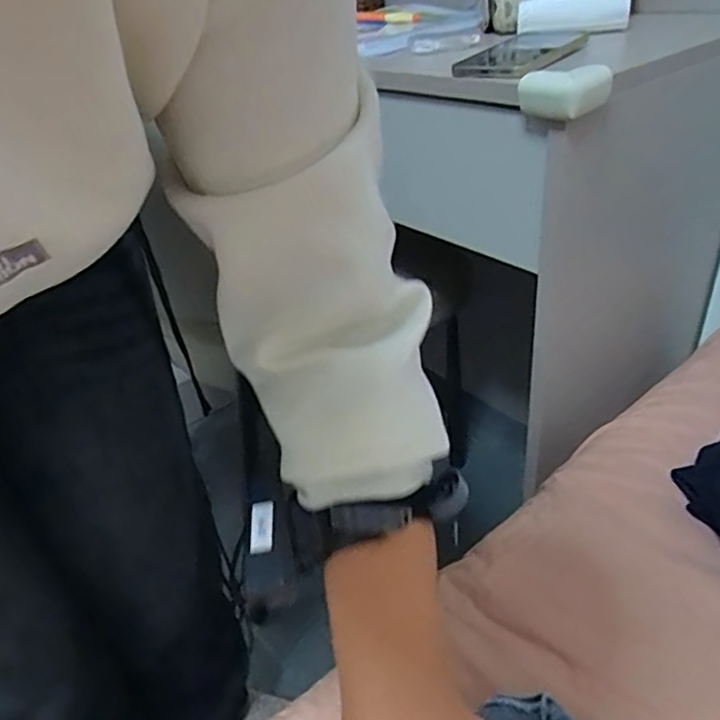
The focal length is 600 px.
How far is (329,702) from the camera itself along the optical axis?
16.89 inches

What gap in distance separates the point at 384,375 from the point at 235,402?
592 mm

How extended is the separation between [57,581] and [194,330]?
409 millimetres

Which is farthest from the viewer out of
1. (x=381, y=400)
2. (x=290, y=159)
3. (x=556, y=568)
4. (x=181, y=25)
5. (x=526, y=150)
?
(x=526, y=150)

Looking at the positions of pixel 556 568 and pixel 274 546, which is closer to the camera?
pixel 274 546

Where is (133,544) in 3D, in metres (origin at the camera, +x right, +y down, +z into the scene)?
(-0.190, 0.154, 0.506)

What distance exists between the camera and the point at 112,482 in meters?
0.478

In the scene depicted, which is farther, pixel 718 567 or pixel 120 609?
pixel 120 609

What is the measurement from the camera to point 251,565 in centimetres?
32.4

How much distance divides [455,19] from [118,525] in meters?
0.847

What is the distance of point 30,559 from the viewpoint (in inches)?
18.40

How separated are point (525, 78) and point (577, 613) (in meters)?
0.435

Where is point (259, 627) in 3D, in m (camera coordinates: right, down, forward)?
(-0.167, 0.445, 1.004)

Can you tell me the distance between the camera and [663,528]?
0.510 m

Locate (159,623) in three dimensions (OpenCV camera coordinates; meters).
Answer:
(-0.183, 0.240, 0.550)

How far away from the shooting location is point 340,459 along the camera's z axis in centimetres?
32.6

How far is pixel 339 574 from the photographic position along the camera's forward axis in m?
0.316

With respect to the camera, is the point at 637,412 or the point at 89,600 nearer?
the point at 89,600

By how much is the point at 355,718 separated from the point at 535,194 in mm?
460

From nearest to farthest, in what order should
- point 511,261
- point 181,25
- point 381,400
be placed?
point 181,25, point 381,400, point 511,261

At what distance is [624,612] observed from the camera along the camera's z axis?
0.455 meters

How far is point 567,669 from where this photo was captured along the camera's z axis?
0.428m

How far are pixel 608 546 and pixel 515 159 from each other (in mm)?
356
